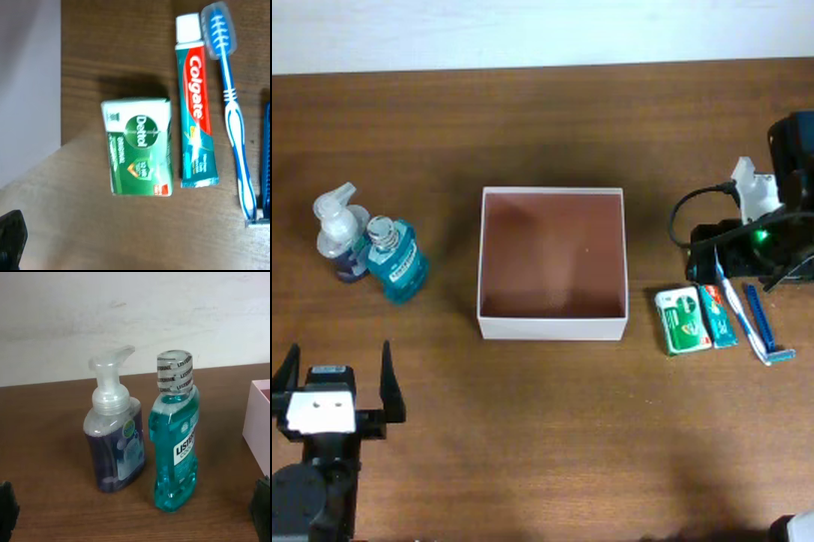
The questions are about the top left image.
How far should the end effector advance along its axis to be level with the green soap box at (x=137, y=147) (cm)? Approximately 10.7 centimetres.
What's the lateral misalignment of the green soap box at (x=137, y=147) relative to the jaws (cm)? Left by 0.4 centimetres.
